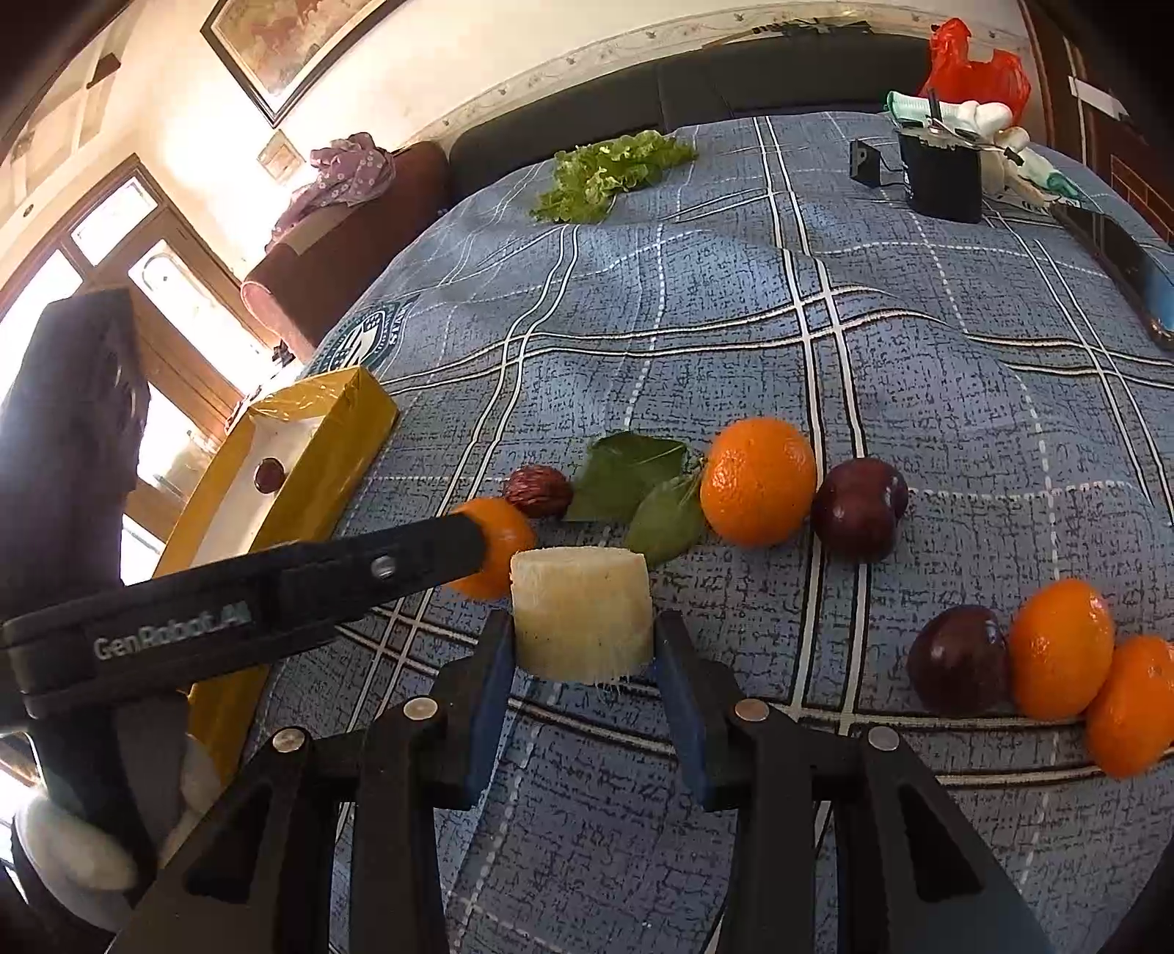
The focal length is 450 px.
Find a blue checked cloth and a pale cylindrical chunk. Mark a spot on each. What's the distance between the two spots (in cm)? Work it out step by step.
Blue checked cloth: at (695, 310), depth ≈ 19.8 cm
Pale cylindrical chunk: at (580, 601), depth ≈ 10.4 cm
Difference across the image ≈ 12.9 cm
Depth difference = 19.8 - 10.4 = 9.4 cm
Total distance = √(difference across the image² + depth difference²) = √(12.9² + 9.4²) = 16.0 cm
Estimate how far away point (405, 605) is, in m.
0.178
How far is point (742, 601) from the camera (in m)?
0.122
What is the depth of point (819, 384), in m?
0.149
